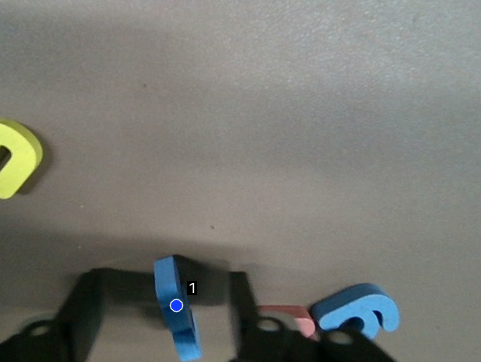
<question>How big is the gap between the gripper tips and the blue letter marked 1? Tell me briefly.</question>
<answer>About 2.6 cm straight-line.</answer>
